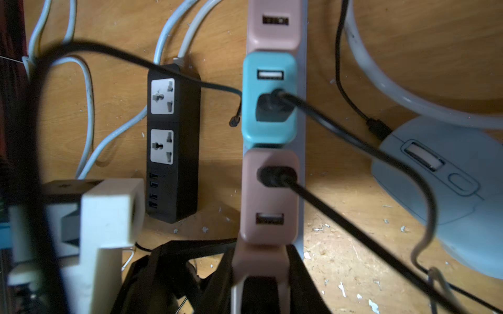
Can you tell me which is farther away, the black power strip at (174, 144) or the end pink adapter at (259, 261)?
the black power strip
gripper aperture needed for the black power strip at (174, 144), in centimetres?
5.7 centimetres
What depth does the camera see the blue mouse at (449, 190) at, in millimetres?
99 millimetres
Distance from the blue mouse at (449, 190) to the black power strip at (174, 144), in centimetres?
21.1 centimetres
